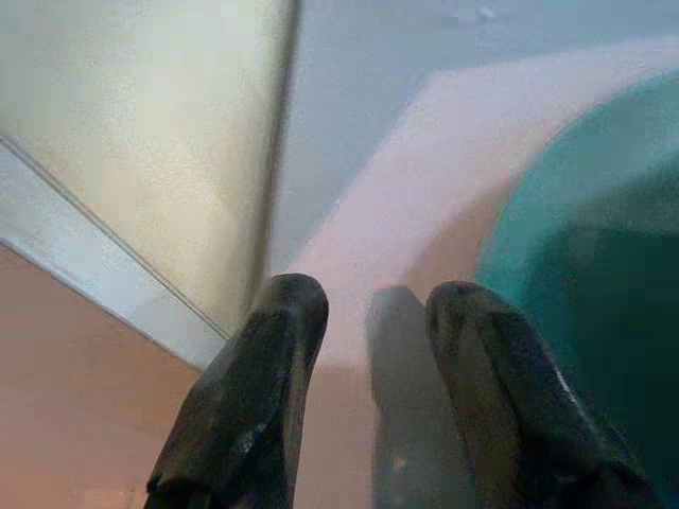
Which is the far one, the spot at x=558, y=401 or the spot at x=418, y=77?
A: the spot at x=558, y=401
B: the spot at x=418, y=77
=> B
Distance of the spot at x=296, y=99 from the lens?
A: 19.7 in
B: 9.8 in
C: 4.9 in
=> B
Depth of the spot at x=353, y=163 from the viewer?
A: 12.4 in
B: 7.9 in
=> B
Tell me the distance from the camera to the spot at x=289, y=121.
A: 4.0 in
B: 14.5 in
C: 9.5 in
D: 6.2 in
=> C
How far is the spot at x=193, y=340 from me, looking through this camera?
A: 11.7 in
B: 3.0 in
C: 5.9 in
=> C
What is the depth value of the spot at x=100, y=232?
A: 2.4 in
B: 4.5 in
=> B
